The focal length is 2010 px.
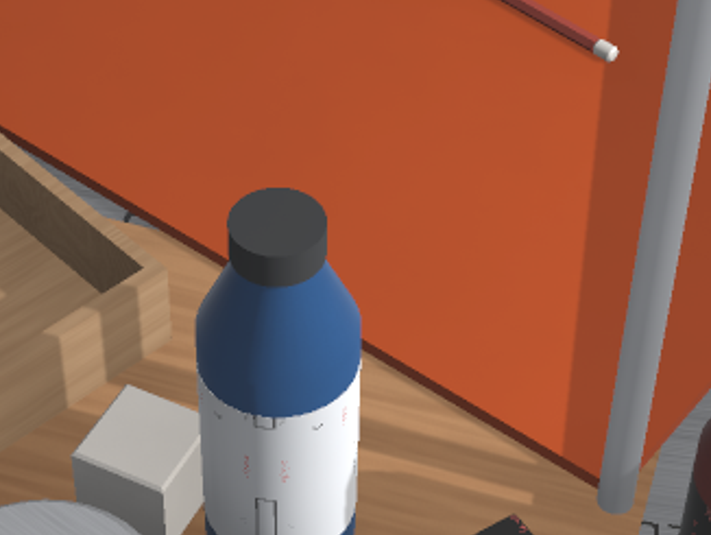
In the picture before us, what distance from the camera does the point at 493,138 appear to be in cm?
84.6

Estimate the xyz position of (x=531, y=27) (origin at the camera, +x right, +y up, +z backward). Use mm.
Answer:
(79, 108, -899)

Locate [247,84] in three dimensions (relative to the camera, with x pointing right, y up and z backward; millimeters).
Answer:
(-47, 79, -867)

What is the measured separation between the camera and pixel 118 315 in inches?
29.05

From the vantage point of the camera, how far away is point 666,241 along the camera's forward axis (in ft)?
2.03

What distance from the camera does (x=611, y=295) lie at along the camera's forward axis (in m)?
0.78

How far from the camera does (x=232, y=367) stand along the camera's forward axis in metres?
0.62

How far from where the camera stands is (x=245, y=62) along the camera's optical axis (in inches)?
34.55

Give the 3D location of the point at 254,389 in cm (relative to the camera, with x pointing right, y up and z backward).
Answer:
(-3.1, -3.8, -62.2)

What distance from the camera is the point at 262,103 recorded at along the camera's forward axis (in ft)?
2.82

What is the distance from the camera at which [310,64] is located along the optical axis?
87.8cm

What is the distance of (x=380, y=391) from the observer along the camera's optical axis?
2.476 feet
